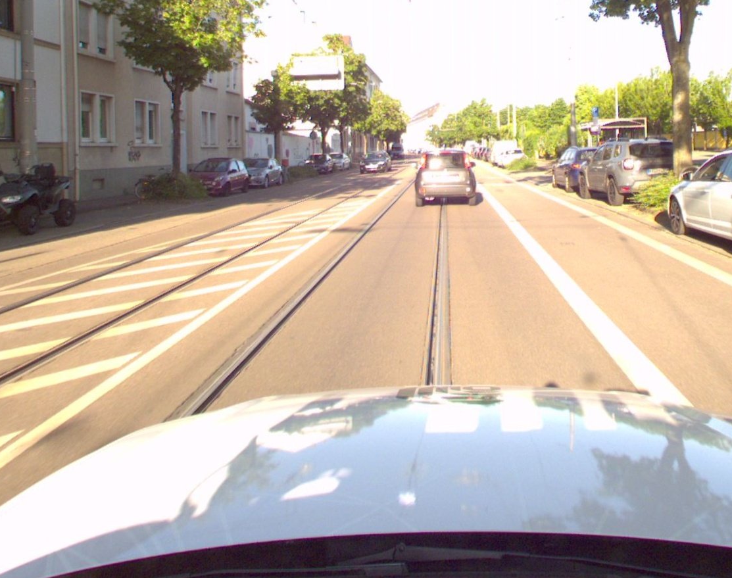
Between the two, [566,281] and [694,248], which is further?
[694,248]

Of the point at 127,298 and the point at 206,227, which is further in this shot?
the point at 206,227

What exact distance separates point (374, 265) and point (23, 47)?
12.5 m

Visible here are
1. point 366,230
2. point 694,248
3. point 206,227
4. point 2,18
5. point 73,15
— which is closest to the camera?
point 694,248

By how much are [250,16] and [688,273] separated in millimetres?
18207

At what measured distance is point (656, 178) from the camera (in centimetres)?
1292

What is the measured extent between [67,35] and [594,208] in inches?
686

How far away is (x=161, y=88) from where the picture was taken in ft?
89.9

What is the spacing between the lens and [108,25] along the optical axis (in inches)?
910

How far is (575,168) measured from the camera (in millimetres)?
19115

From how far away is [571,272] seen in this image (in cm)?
765

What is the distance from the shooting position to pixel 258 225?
1389 centimetres

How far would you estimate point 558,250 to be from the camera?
30.1 feet

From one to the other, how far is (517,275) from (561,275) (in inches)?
20.4

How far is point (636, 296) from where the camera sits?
20.7 ft

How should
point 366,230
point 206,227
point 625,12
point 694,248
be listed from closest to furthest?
point 694,248, point 366,230, point 206,227, point 625,12

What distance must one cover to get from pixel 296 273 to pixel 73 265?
3701 mm

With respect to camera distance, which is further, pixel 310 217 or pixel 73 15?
pixel 73 15

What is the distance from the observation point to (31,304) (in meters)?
7.45

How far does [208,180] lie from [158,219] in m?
8.06

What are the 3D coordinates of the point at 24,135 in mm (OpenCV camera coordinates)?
(-8263, -3775, 16267)

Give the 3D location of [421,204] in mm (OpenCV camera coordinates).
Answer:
(1491, -2121, 16130)

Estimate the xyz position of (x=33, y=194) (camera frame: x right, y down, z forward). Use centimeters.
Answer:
(-707, -212, 1464)
